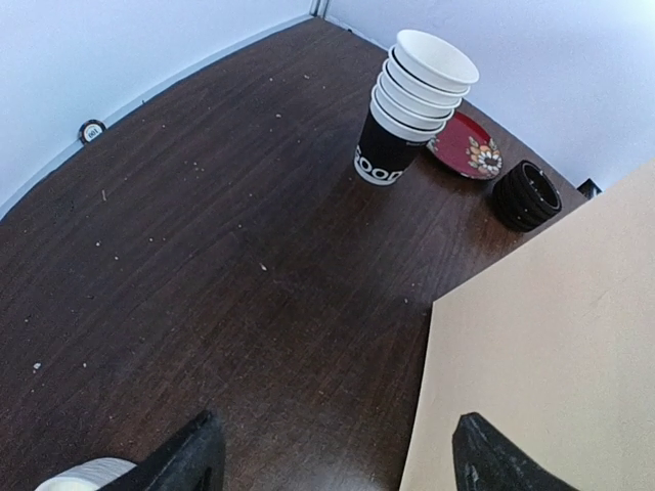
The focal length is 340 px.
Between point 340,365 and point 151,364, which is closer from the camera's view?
point 151,364

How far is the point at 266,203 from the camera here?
369 mm

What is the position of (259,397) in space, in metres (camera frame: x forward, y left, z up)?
(0.279, 0.067, -0.123)

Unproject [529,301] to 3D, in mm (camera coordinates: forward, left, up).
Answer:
(215, -136, -32)

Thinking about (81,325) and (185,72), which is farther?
(185,72)

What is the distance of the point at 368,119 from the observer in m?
0.354

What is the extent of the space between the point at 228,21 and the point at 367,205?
400 millimetres

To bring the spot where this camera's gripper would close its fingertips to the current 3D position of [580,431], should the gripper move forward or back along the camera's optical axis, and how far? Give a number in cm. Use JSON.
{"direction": "forward", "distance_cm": 3.8}

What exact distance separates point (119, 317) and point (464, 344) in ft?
1.023

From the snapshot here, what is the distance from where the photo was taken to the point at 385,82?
1.001 feet

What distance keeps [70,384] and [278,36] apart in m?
0.617

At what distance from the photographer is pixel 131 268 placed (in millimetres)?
297

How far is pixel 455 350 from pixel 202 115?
16.09 inches

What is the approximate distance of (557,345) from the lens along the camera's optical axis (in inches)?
6.87

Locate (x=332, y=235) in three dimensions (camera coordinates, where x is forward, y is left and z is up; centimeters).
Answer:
(37.1, 0.5, 2.2)

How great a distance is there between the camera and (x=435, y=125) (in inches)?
12.88

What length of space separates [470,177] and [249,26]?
468 mm

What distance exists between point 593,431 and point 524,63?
650mm

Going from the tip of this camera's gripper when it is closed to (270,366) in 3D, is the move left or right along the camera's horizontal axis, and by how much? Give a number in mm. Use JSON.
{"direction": "left", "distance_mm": 60}

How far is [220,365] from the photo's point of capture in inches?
11.09

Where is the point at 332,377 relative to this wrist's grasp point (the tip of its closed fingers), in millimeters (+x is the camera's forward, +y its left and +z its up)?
(210, 5, -59)

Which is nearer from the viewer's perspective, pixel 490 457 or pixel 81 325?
pixel 490 457

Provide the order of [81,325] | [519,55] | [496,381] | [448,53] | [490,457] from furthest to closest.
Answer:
[519,55] > [448,53] > [81,325] > [496,381] > [490,457]

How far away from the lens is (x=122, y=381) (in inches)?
9.82

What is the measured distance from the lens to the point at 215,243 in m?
0.332

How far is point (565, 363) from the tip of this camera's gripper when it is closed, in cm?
14.8

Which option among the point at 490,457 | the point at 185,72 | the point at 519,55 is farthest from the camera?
the point at 519,55
